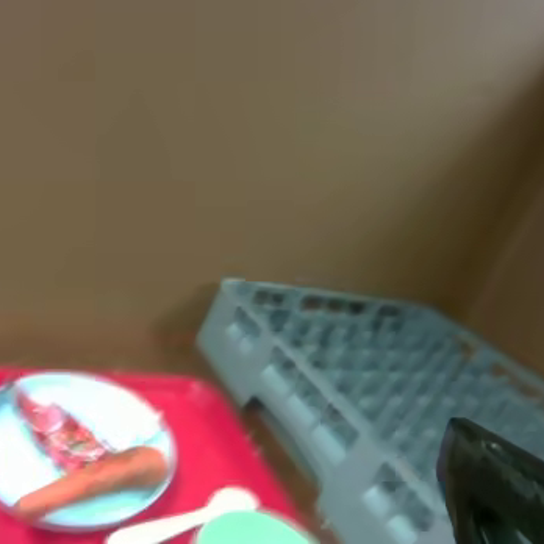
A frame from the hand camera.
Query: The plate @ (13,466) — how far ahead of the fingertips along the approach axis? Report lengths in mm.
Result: 235
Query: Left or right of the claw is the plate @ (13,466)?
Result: left
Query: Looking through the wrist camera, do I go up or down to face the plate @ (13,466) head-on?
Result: down
